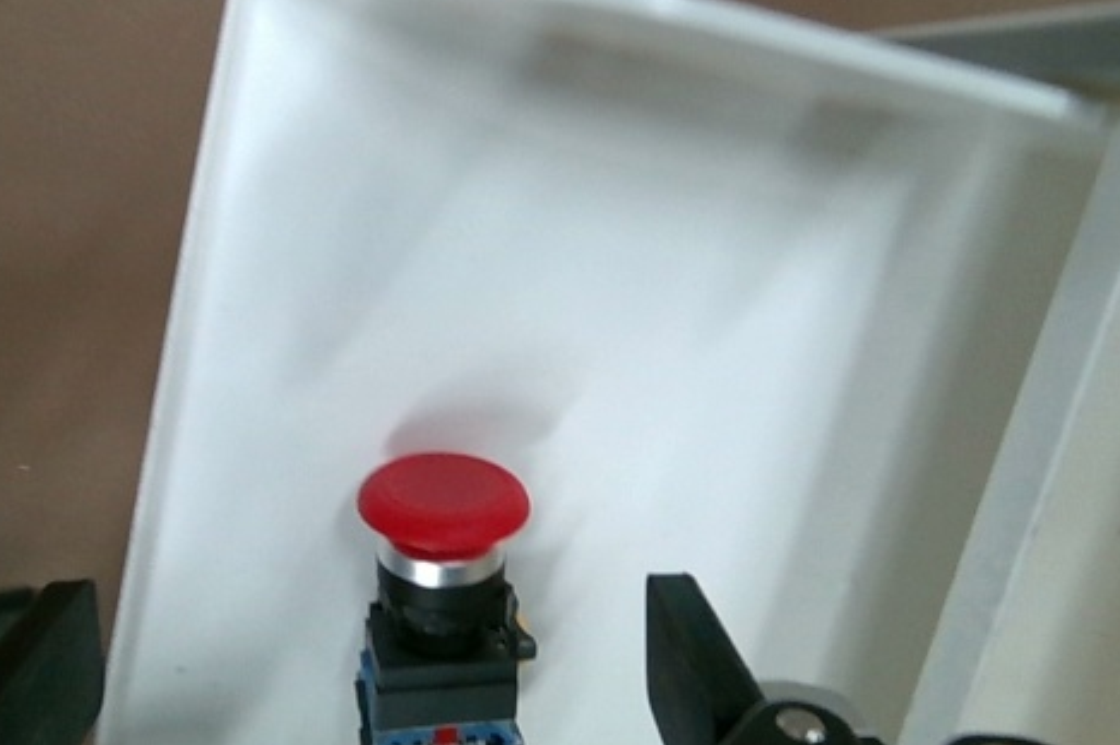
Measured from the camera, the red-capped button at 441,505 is 0.200 metres away.
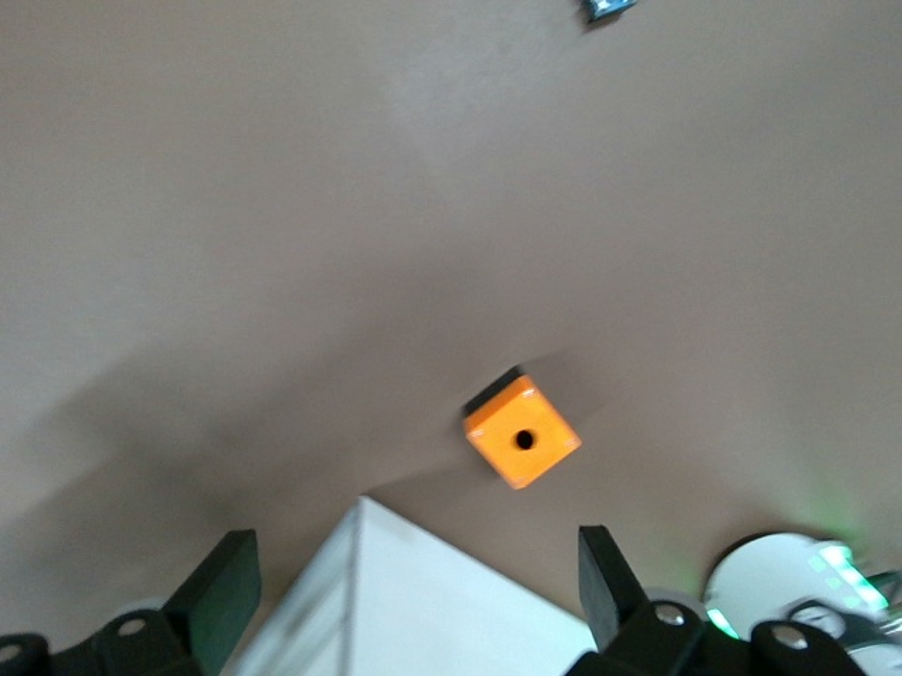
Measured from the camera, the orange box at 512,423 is 0.491 metres away.
